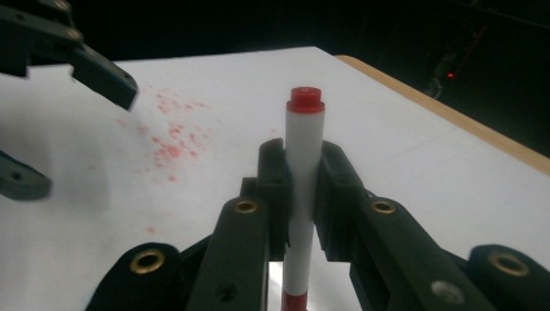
Estimate the distance between the camera and the surface at x=537, y=109. Measure in mm. Number only. Answer: 1348
What's the depth to the white marker seen at x=305, y=141? Measure in mm. Number only. Answer: 84
Pick the farther one: the surface at x=468, y=88 or the surface at x=29, y=114. Answer: surface at x=468, y=88
What is the depth value of the surface at x=265, y=92? Measure in mm. Number only. Answer: 337
Let me know the depth of the surface at x=135, y=106. Measure in mm. Number only. Answer: 270
What's the 3D distance the surface at x=432, y=87 to the white marker seen at x=305, y=141? Measure in mm. Number only. Answer: 1923
Tell me how far into the scene the surface at x=432, y=87 sits, measured from the camera. Measure in mm. Number only. Answer: 1705
distance camera the surface at x=489, y=179
Measure in mm. Number only. Answer: 272
